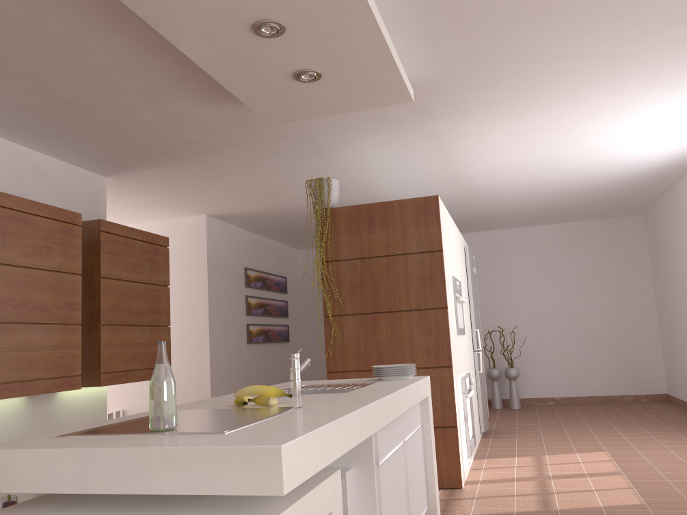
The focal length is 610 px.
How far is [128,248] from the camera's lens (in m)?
4.71

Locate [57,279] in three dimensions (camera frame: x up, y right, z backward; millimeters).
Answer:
(-144, -1855, -3942)

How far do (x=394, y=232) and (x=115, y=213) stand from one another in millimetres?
3467

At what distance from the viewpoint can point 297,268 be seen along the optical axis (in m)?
9.43

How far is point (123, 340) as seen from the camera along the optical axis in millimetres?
4534

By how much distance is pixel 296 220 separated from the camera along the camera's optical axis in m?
7.33

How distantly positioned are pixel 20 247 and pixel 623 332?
7.35m

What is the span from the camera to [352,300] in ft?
14.3

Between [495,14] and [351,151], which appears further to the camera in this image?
[351,151]

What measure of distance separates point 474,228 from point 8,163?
607cm

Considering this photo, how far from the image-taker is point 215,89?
351 centimetres

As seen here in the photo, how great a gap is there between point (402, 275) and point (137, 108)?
81.2 inches

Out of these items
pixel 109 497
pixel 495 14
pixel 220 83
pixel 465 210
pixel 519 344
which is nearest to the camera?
pixel 109 497

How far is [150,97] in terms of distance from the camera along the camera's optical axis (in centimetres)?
357

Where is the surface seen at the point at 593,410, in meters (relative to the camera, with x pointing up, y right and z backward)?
(-1.88, 3.07, -7.44)

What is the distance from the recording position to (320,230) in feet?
14.7

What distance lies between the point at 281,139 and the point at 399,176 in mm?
1537

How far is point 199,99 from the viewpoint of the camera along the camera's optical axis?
3636 millimetres

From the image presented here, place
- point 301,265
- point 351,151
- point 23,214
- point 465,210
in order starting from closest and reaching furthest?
1. point 23,214
2. point 351,151
3. point 465,210
4. point 301,265

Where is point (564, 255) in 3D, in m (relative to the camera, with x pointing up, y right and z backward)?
(0.02, 3.10, -8.48)

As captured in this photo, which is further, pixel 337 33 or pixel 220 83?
pixel 220 83

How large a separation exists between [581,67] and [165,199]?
13.2 ft

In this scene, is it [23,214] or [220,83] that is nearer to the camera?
[220,83]
